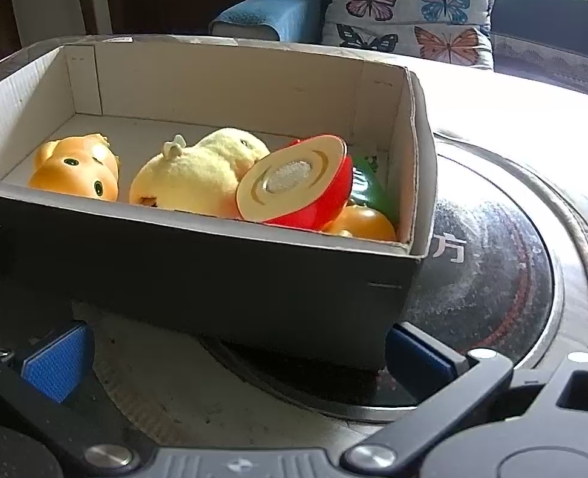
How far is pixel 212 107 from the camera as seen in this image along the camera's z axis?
321 millimetres

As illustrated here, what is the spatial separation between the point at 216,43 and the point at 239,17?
97.2cm

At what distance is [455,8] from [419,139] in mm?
1417

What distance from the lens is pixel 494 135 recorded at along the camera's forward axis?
13.89 inches

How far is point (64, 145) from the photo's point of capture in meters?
0.208

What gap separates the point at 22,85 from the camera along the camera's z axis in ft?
0.882

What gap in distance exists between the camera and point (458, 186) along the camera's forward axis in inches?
11.47

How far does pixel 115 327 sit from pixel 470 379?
0.163 meters

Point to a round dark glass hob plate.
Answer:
(500, 276)

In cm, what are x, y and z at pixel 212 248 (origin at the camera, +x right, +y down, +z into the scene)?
(-2.7, 0.3, 14.7)

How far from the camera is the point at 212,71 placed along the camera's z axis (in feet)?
0.991

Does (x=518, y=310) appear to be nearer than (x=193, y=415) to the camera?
No

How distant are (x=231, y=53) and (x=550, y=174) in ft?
0.849

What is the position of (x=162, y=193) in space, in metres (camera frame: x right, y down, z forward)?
(-0.058, -0.020, 0.192)

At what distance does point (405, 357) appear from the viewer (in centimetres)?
12.2

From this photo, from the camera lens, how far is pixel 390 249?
14.0cm

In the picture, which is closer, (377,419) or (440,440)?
(440,440)

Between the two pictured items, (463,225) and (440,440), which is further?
(463,225)
